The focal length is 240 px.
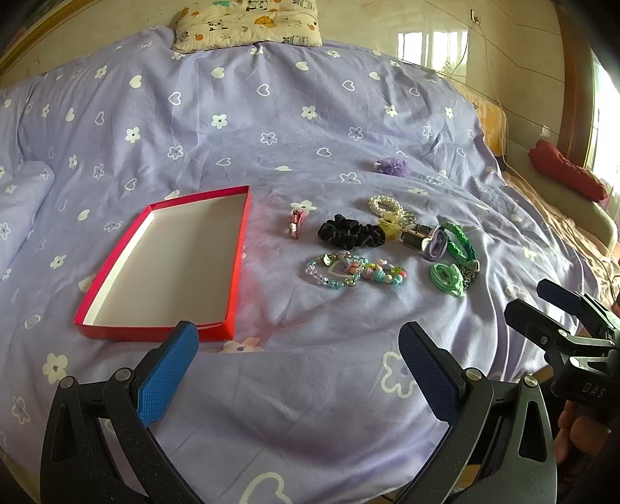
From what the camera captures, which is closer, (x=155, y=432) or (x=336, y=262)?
(x=155, y=432)

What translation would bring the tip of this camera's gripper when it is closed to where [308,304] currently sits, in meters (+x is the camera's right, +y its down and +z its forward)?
(0.010, 0.013, 0.102)

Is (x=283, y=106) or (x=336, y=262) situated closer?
(x=336, y=262)

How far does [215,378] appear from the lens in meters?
0.140

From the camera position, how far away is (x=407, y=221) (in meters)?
0.360

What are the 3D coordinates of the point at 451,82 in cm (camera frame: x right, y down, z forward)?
(66.6, -75.3, 67.2)

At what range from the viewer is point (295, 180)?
450 millimetres

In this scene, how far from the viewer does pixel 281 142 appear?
1.869ft

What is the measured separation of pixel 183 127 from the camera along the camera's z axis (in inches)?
19.44

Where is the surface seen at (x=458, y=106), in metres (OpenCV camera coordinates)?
(0.575, -0.536, 0.587)

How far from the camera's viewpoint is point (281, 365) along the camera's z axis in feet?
0.512

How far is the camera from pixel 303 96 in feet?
1.833

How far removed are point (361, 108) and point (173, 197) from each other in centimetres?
54.5

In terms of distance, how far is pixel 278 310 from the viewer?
229 mm

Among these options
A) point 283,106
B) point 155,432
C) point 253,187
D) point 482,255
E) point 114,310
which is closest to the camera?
point 155,432

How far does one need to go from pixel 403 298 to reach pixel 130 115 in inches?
27.92

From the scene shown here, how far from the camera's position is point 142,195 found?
0.440 m

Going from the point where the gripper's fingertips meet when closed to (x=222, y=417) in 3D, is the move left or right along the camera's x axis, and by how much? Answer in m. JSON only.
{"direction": "left", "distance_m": 0.049}

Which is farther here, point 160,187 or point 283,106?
point 283,106

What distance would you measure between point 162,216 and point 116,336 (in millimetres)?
273

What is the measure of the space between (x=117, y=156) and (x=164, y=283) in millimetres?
458

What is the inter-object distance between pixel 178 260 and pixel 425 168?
0.649 meters

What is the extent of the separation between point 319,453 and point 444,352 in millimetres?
110

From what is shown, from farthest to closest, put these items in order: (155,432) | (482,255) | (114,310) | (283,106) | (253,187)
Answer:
(283,106)
(253,187)
(482,255)
(114,310)
(155,432)

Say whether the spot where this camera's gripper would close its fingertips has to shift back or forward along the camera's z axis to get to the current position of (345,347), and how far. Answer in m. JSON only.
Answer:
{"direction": "forward", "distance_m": 0.037}

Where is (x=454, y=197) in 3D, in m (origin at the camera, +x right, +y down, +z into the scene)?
(0.320, -0.118, 0.407)

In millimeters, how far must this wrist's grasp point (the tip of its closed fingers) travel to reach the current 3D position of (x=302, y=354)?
50
